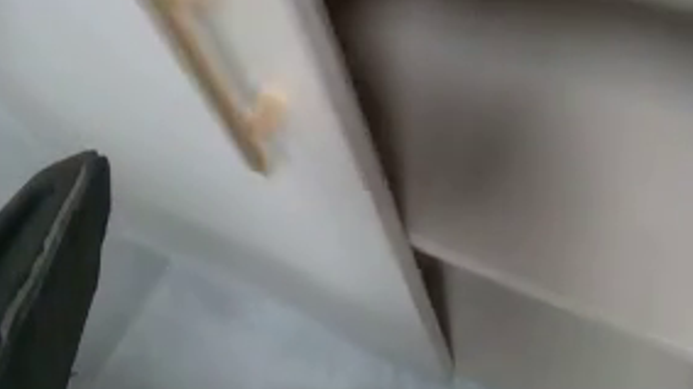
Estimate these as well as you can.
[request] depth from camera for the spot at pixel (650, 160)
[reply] ~52.8 cm
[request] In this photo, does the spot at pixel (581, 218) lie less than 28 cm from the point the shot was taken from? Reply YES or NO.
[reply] NO
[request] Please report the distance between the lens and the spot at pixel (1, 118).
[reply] ~75.8 cm
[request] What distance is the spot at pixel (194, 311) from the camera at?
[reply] ~102.0 cm
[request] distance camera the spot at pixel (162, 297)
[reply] ~104.4 cm
